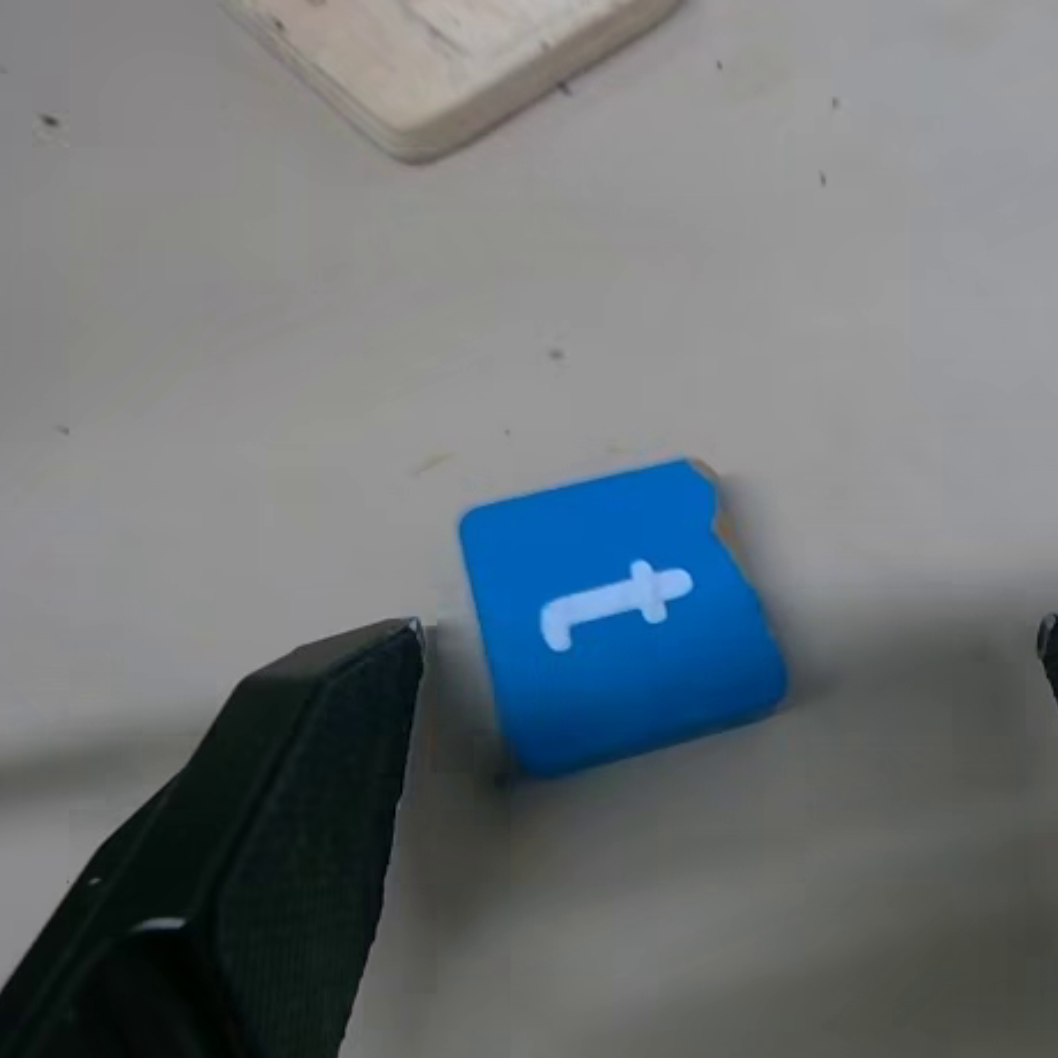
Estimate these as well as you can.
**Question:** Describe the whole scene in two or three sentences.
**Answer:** A blue tile with a white letter "t" lies on its side on a pale grey surface marked with small dark specks, and its right edge is uneven. Dark gripper fingers reach in from the left and right, with the tile between them. Part of a pale, wooden-looking piece with a rounded corner shows at the top.

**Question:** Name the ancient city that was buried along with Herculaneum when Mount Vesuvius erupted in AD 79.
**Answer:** The city was Pompeii.

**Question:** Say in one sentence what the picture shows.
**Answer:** The picture shows a blue tile with a white letter "t" between two dark gripper fingers on a pale grey surface, with part of a pale, wooden-looking piece at the top.

**Question:** Is the width of the blue tile at x=624, y=615 above 10 mm?
**Answer:** yes

